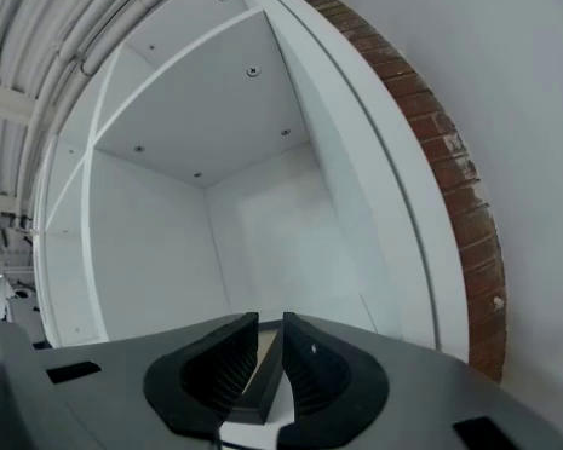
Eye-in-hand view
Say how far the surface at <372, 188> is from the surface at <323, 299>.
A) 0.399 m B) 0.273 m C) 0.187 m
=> B)
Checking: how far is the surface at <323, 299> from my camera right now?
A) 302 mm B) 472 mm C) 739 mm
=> A)
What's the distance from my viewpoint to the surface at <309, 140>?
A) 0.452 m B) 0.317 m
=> B)
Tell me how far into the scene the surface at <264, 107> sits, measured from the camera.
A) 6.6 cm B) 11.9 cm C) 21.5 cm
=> C)
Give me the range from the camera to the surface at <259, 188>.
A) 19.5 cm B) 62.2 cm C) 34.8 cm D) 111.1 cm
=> C)
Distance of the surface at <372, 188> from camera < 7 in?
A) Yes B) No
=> A)
